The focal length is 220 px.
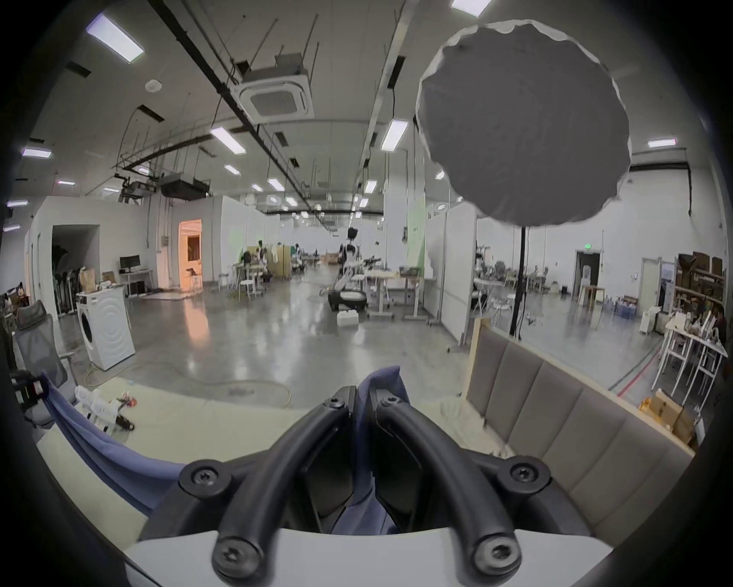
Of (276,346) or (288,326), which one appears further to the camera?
(288,326)

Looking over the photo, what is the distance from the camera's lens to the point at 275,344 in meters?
2.529

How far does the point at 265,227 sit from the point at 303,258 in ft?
5.858

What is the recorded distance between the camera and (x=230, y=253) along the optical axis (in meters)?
6.231

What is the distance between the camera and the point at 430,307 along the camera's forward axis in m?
3.787

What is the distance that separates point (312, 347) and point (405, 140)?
19.970 feet

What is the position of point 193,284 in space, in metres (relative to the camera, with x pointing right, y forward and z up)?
(-5.546, 5.502, 0.294)

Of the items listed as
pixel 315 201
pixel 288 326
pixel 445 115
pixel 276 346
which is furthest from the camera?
pixel 315 201

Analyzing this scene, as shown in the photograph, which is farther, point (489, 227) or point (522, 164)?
point (489, 227)

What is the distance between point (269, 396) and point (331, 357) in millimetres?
870

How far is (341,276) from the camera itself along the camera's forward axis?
4096mm

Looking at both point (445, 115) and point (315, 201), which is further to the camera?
point (315, 201)

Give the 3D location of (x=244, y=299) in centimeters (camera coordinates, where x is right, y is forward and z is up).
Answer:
(-298.2, 477.8, -12.9)

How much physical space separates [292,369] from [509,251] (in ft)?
33.558

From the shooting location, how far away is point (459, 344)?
2.437 metres

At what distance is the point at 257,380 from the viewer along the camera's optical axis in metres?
1.739

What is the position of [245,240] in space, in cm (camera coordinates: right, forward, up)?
(-428.1, 676.5, 188.9)

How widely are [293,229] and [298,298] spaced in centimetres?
329.2

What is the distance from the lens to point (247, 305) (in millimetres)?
4298

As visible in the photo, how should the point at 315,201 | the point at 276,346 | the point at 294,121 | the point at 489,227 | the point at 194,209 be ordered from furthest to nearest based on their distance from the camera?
the point at 489,227
the point at 315,201
the point at 194,209
the point at 294,121
the point at 276,346

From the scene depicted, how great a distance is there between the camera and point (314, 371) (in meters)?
1.974

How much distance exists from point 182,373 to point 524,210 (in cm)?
286.3

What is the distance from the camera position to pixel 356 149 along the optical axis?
6583mm
